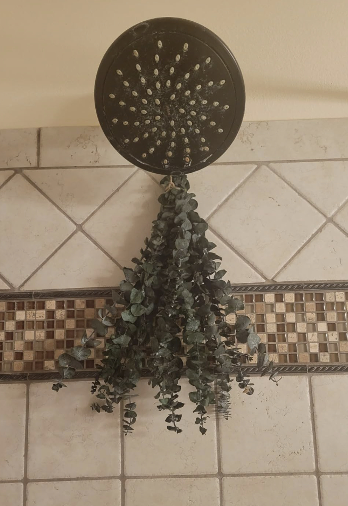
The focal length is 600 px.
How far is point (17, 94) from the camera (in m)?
0.803
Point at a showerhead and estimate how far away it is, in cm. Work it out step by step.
Location: (169, 96)
Edges: (147, 20), (192, 171)
Apparent size = √((192 − 147)² + (171 − 20)²) = 158 px
True size ≈ 17.7 cm
Distance from the camera = focal length × true size / apparent size = 600 × 17.7 / 158 = 67.2 cm
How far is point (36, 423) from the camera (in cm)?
77.6
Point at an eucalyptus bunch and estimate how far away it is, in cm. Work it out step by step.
Location: (171, 323)
Edges: (167, 427), (186, 178)
Apparent size = √((186 − 167)² + (427 − 178)²) = 250 px
True size ≈ 30.4 cm
Distance from the camera = focal length × true size / apparent size = 600 × 30.4 / 250 = 73.0 cm
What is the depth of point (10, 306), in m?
0.799
